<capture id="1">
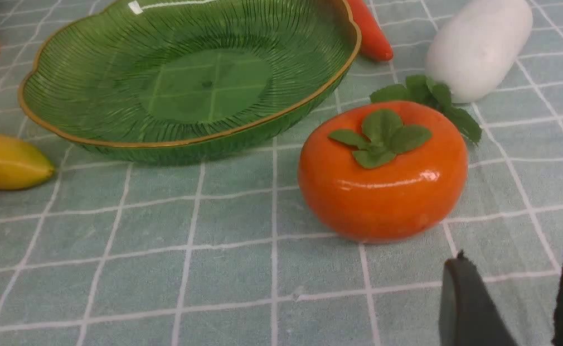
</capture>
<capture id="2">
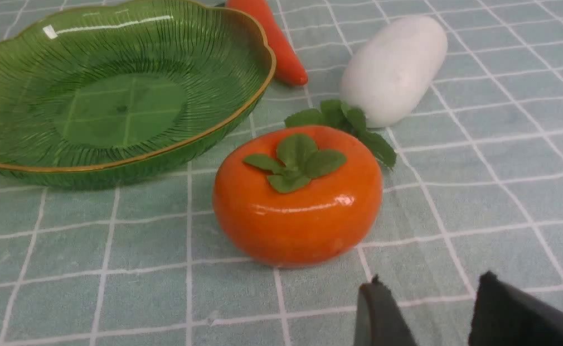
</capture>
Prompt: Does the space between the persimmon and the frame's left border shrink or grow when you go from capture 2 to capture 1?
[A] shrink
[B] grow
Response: [B]

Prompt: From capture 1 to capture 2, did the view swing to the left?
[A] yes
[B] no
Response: [B]

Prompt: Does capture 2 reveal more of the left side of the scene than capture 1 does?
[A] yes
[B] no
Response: [B]

